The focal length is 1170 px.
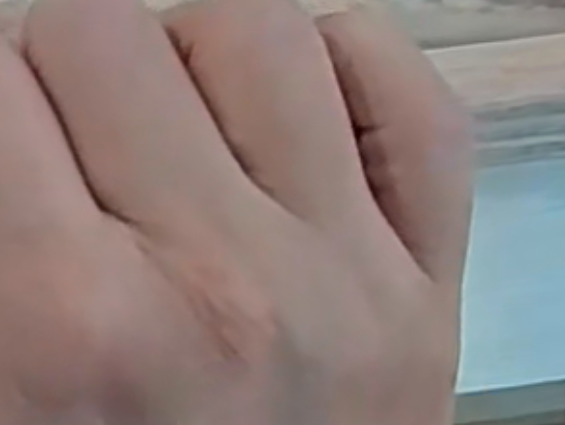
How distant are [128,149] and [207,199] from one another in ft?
0.042

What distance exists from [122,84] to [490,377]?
8.2 centimetres

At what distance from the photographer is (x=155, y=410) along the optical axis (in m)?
0.149

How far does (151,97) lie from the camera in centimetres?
15.9

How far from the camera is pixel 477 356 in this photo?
198mm

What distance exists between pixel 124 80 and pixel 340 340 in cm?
4.6

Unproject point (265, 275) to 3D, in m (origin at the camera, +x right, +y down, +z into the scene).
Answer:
(-0.002, 0.008, 0.152)

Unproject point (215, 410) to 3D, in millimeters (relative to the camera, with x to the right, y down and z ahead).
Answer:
(-9, 25, 152)

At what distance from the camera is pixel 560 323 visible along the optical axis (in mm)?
196

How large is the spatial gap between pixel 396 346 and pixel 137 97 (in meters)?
0.049

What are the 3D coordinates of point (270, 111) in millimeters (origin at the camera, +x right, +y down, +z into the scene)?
(-2, -14, 161)

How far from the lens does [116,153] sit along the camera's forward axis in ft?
0.514

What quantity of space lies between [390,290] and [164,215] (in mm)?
33

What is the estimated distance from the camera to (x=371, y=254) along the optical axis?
0.162 metres

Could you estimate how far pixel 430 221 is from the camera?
6.59 inches

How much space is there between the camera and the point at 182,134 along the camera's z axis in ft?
0.516

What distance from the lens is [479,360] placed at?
0.198 meters

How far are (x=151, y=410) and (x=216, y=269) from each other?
0.064 ft
